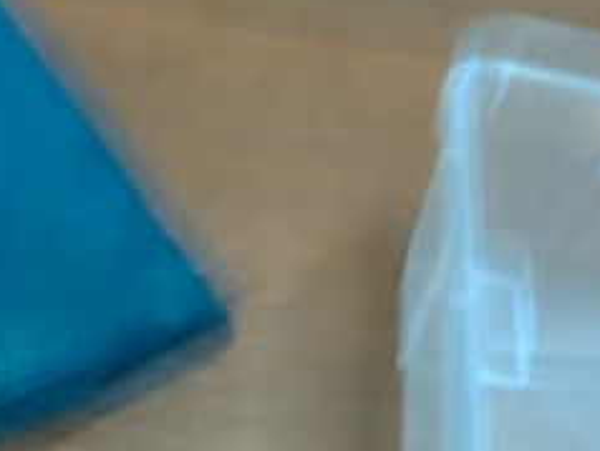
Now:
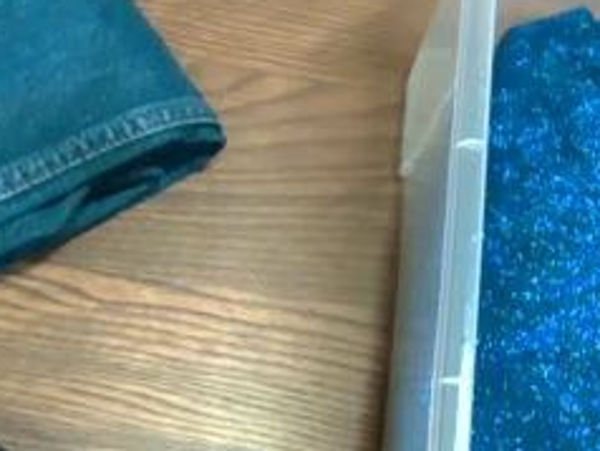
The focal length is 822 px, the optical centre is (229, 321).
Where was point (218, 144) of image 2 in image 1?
[228, 336]
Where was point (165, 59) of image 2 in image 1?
[181, 261]
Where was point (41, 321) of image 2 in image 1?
out of view
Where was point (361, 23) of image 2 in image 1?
[353, 245]
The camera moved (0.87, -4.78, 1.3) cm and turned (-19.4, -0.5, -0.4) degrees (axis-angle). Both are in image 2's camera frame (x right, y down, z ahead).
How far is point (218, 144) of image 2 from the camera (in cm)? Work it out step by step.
In image 1: (228, 336)
Lens distortion: small
Without the rotation = (228, 336) rotated by (19.4, 0.5, 0.4) degrees = (236, 48)
Parallax in y = 48 - 144 = -96 px
Pixels from centre = 48 - 321 = -273 px
Depth = (focal length * move down - pixels from centre * move ahead) / parallax = (822 * (-4.78) - (-273) * 1.3) / (-96) = (-3929.16 - (-354.9)) / (-96) = -3574.26 / (-96) = 37.2 cm
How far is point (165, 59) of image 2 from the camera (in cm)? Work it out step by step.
In image 1: (181, 261)
Lens distortion: small
Without the rotation = (181, 261) rotated by (19.4, 0.5, 0.4) degrees = (186, -38)
Parallax in y = -38 - 59 = -97 px
Pixels from centre = -38 - 321 = -359 px
Depth = (focal length * move down - pixels from centre * move ahead) / parallax = (822 * (-4.78) - (-359) * 1.3) / (-97) = (-3929.16 - (-466.7)) / (-97) = -3462.46 / (-97) = 35.7 cm
